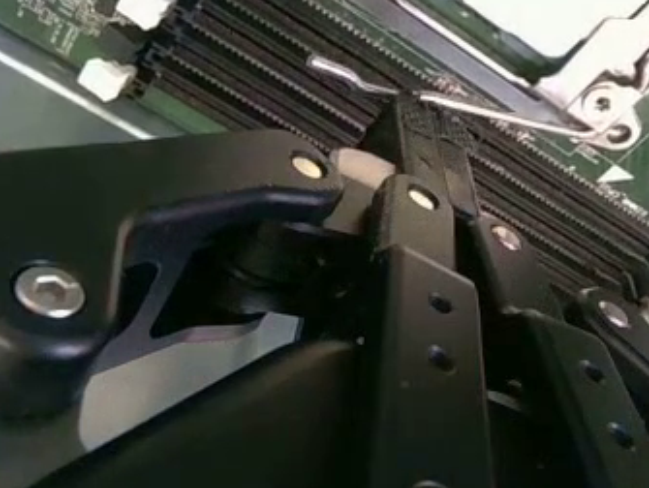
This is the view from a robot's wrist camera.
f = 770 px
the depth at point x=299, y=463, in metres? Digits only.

0.073

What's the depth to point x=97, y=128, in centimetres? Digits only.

18.2

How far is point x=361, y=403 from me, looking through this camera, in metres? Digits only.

0.078

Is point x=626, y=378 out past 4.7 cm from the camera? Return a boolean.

true

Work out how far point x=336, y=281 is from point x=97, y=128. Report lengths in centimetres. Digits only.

9.3

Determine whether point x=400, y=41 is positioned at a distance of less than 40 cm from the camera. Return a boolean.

true

